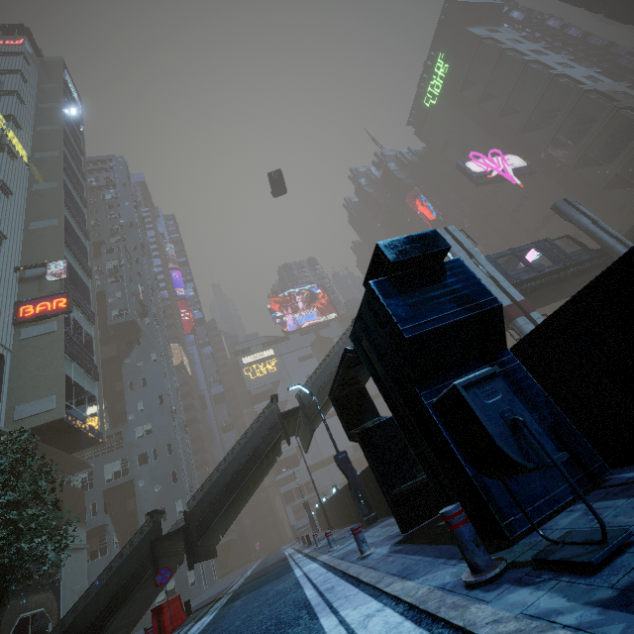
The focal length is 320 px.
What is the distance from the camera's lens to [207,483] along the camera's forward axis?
15008 mm

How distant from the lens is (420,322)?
4.34 metres

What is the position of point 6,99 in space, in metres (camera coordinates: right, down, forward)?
(-33.52, -23.47, 34.22)

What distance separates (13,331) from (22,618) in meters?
16.8

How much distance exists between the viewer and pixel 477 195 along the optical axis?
79.6 m

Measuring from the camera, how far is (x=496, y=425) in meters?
2.73

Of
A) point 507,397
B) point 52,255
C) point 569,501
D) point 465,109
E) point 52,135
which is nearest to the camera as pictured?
point 507,397

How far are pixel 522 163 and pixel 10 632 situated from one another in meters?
80.0

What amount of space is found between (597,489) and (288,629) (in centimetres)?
452

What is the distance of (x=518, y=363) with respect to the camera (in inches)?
185

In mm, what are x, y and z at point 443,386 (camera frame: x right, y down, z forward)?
(1734, 959, 4352)

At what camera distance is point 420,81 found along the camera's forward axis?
75.5 m

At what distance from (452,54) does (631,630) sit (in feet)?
296

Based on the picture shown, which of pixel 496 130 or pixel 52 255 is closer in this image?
pixel 52 255

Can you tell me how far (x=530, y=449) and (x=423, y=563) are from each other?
115 inches

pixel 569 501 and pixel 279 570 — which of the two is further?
pixel 279 570

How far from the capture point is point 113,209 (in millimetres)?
55781

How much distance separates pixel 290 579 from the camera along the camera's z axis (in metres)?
9.52

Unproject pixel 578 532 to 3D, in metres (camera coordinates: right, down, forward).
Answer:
(2.22, 1.83, 2.70)

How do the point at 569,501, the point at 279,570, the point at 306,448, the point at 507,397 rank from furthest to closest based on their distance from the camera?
the point at 306,448 → the point at 279,570 → the point at 569,501 → the point at 507,397

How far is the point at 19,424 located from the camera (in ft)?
61.9

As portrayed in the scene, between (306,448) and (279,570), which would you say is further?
(306,448)

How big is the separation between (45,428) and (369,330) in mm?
23667
